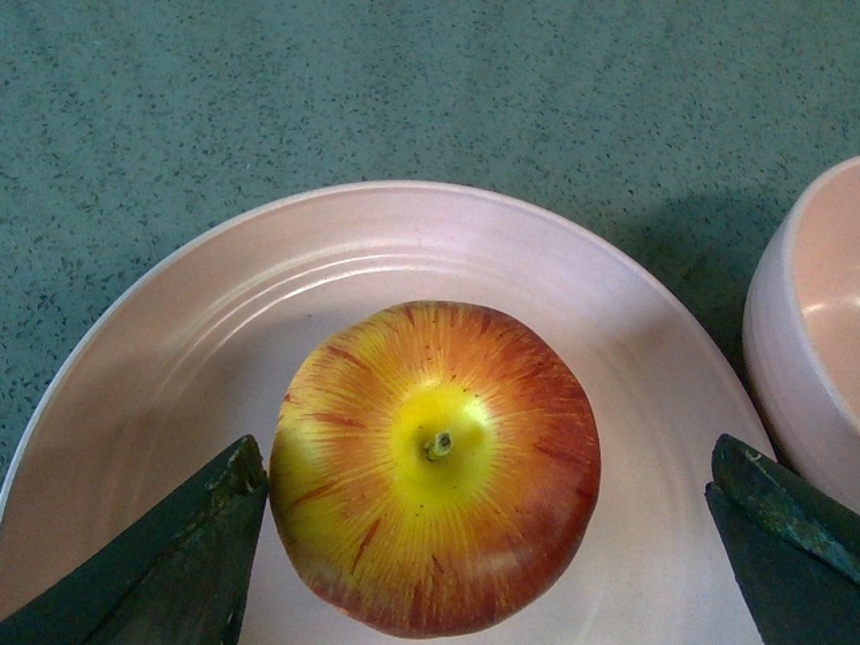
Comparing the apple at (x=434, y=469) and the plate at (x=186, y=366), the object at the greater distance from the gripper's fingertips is the plate.
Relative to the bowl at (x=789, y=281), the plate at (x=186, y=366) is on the left in the image.
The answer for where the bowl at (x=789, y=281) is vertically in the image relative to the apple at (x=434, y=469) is up.
